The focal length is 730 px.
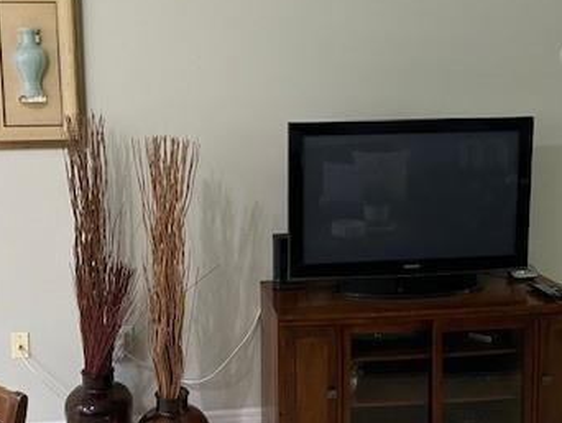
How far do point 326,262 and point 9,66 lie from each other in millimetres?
1446

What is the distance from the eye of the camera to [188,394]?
9.66 ft

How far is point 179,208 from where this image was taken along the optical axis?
2.74 meters

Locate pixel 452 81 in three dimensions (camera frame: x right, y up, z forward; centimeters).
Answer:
(72, 55, 309)

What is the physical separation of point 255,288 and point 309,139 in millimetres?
748

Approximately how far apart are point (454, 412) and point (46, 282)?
169cm

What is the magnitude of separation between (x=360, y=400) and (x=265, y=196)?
89 cm

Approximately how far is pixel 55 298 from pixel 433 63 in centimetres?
185

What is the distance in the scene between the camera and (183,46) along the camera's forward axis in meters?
2.90

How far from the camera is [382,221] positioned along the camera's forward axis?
9.26ft

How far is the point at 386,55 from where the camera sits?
303 cm

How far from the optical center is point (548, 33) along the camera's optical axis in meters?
3.13

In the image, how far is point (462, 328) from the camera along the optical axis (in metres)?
2.73

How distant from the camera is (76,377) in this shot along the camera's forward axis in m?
3.07

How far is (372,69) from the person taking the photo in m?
3.03

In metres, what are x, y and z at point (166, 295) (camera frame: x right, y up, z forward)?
(-0.43, -0.31, 2.71)

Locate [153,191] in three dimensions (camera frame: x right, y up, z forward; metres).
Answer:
(-0.48, 0.07, 2.72)

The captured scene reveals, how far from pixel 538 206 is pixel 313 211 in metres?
1.10
